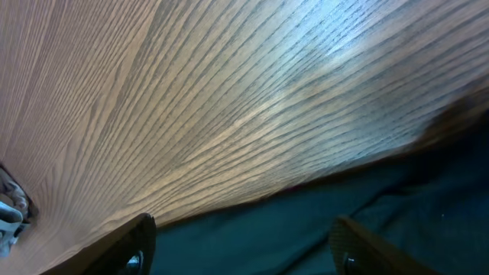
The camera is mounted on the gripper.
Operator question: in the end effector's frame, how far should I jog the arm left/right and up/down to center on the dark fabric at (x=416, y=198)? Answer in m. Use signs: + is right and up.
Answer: +0.124, -0.042
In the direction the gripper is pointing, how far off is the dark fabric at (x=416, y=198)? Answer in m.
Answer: 0.070
